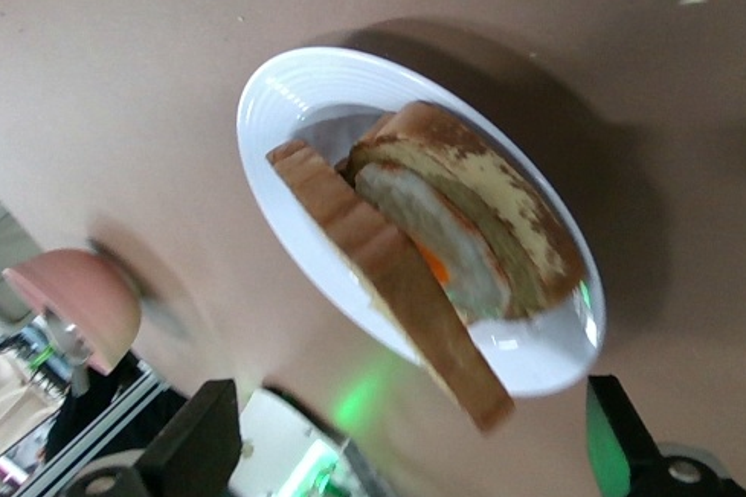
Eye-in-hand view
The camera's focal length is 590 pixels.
What is the distance between the camera and the plate? Tell me briefly.
Along the camera's viewing axis, the plate is 300 mm out.
need width of the slice
Tell me briefly.
The width of the slice is 23 mm.
If I'm looking through this camera, how far away is the slice? Tell me briefly.
From the viewpoint of this photo, the slice is 214 mm away.
